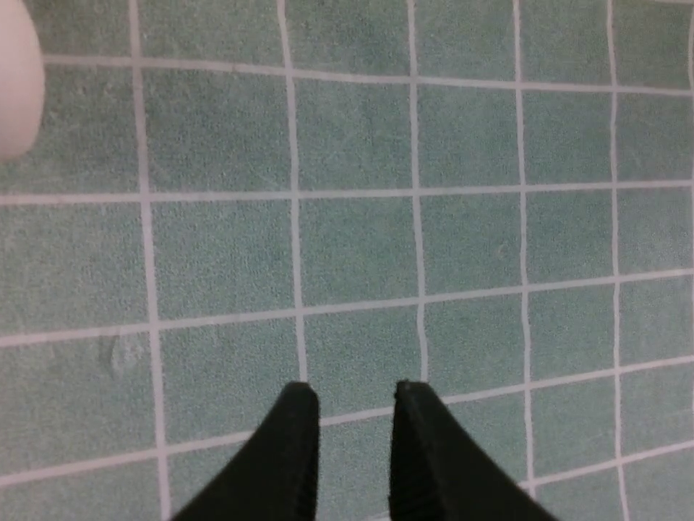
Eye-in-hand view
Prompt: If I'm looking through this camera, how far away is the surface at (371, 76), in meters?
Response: It's roughly 0.232m from the lens.

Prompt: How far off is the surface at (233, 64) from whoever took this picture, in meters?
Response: Maybe 0.209m.

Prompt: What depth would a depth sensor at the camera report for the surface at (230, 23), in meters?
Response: About 0.209m.

